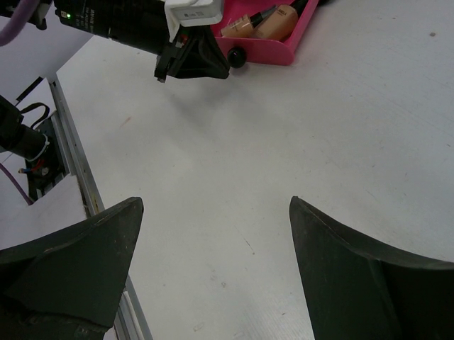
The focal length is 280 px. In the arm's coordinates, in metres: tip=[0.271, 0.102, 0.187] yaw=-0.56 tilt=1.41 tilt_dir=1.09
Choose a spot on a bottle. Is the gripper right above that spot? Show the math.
Bottle: pixel (240, 28)
Going straight down, the gripper lands at: (289, 264)
Offset right in the image ≈ -0.029 m
Offset up in the image ≈ 0.340 m
Image right, in the arm's axes = (cos(yaw), sin(yaw)) = (cos(-0.56), sin(-0.56)) = (0.847, -0.531)
Image up, in the arm's axes = (-sin(yaw), cos(yaw)) = (0.531, 0.847)
Move = offset right × image right + offset up × image up = -0.029 × (0.847, -0.531) + 0.340 × (0.531, 0.847) = (0.156, 0.303) m
New position = tip + move = (0.271, 0.102) + (0.156, 0.303) = (0.427, 0.405) m
Distance to move = √(0.156² + 0.303²) = 0.341 m
Lined up (within 0.02 m)? 0.341 ≥ 0.02, so no
